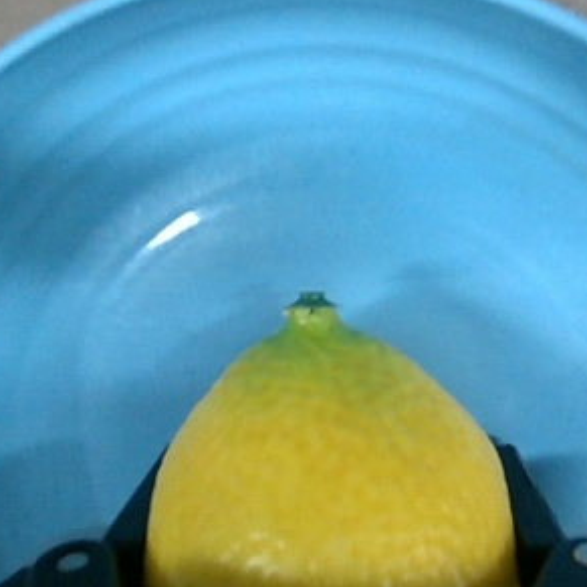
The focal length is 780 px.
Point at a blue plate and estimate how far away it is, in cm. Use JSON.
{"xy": [406, 140], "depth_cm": 14.6}
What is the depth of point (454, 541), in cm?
10.5
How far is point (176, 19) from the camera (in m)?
0.140
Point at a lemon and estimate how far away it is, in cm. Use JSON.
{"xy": [331, 519], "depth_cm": 10.3}
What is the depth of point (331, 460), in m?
0.108
